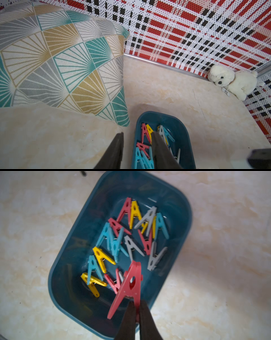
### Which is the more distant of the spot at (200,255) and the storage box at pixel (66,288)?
spot at (200,255)

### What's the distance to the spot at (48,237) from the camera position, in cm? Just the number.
22.5

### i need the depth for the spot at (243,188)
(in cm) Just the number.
21.5

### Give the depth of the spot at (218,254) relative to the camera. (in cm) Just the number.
20.9

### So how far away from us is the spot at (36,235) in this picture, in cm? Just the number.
22.7

